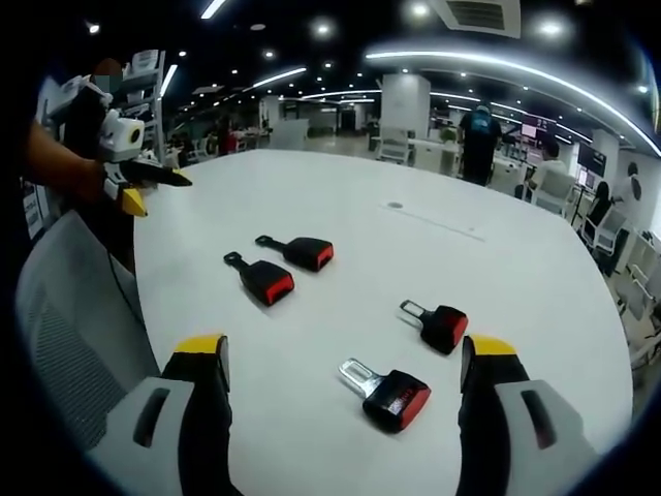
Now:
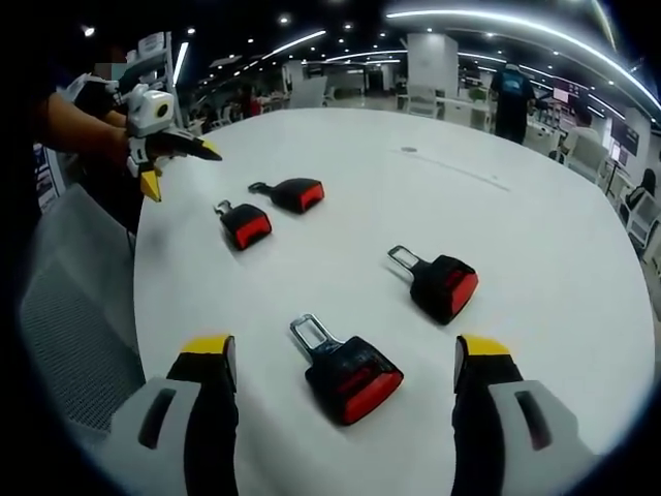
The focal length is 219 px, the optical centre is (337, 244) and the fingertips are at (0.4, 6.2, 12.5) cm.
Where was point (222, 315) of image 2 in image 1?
[269, 365]
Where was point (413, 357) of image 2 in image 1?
[432, 379]
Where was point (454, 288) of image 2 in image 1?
[454, 328]
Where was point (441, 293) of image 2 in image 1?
[445, 333]
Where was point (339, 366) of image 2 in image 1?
[388, 391]
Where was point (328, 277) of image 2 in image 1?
[356, 328]
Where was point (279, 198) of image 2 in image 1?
[291, 255]
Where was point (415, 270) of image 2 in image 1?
[423, 318]
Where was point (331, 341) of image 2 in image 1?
[375, 376]
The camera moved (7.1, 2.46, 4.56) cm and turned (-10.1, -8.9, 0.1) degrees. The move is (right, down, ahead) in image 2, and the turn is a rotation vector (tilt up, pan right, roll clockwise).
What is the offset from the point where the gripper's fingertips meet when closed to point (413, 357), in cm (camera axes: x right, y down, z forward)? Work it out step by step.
In image 1: (432, 379)
Lens distortion: too large to triangulate
Depth by eye ~ 14.2 cm
Right of the camera ~ 5.8 cm
Down from the camera ~ 8.5 cm
From the fingertips = (right, down, depth) - fingertips = (5.8, 8.5, 14.2) - (0.4, 6.2, 12.5) = (5.4, 2.3, 1.7) cm
Would closing now pinch that exact spot? no
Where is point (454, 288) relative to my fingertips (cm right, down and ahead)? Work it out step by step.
In image 1: (454, 328)
Lens distortion: too large to triangulate
Depth by eye ~ 15.1 cm
Right of the camera ~ 9.2 cm
Down from the camera ~ 3.5 cm
From the fingertips = (right, down, depth) - fingertips = (9.2, 3.5, 15.1) - (0.4, 6.2, 12.5) = (8.8, -2.7, 2.6) cm
Would closing now pinch that exact spot? no
